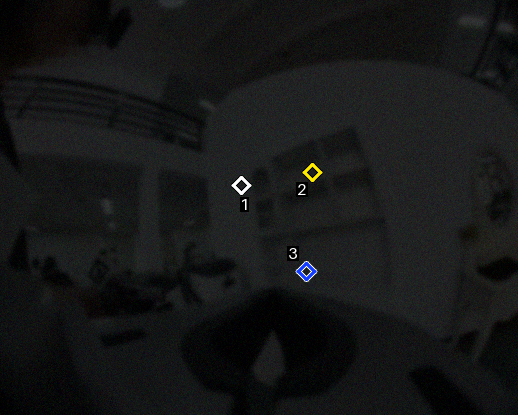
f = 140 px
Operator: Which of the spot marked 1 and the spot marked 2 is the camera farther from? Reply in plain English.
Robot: Of the spot marked 1 and the spot marked 2, the one with the larger depth is the spot marked 1.
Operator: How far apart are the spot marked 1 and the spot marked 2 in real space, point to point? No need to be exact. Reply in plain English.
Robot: Straight-line distance, the spot marked 1 to the spot marked 2: 864 mm.
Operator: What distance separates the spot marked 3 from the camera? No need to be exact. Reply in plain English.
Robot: Along the camera's viewing axis, the spot marked 3 is 1169 mm out.
